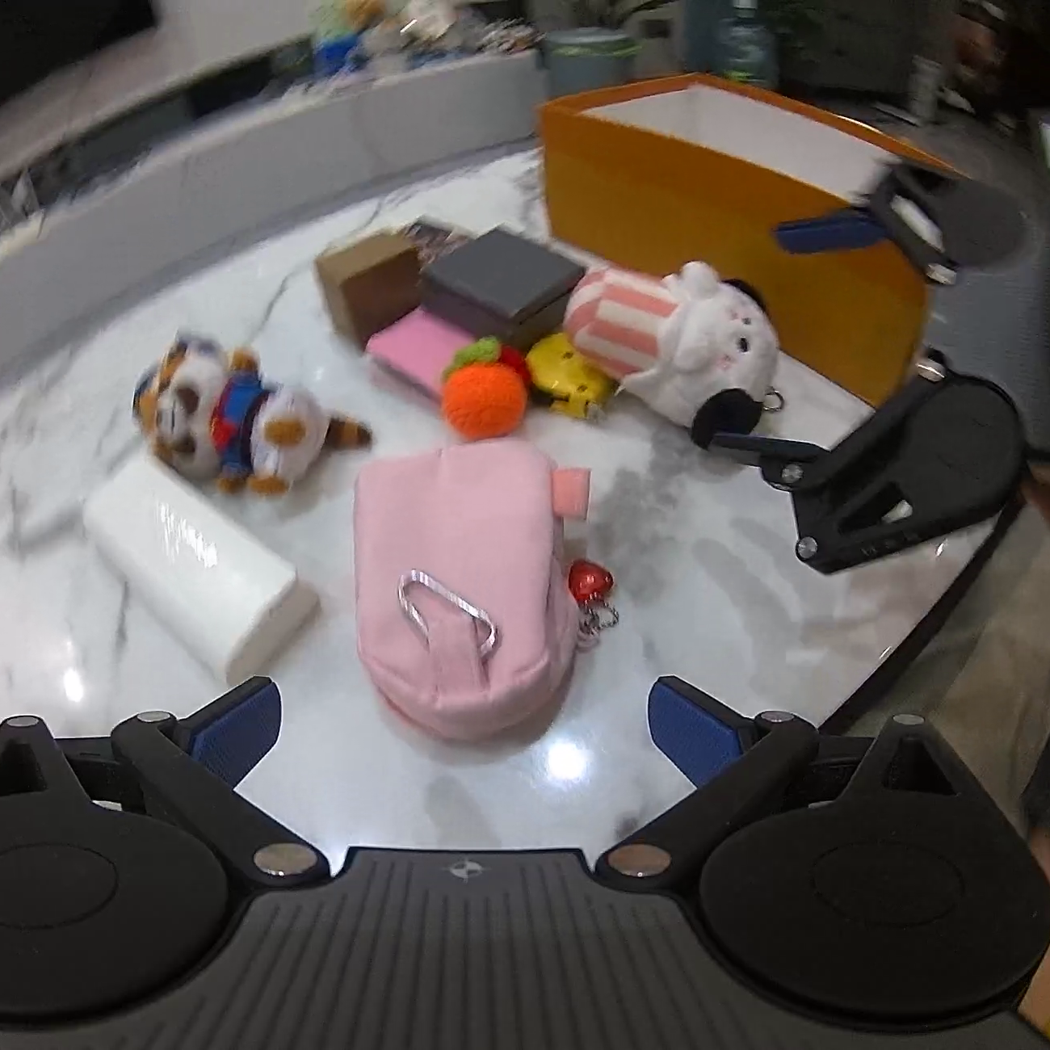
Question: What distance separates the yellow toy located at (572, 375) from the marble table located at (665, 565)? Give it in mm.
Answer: Estimated: 117 millimetres.

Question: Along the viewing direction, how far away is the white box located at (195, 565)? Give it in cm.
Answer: It's roughly 27.4 centimetres from the lens.

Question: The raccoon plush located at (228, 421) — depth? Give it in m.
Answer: Somewhere near 0.304 metres.

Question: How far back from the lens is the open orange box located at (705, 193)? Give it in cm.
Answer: Depth: 30.5 centimetres.

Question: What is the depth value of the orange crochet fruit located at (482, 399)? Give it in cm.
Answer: Looks like 30.1 centimetres.

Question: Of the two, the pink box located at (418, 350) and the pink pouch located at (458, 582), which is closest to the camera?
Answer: The nearer one is the pink pouch.

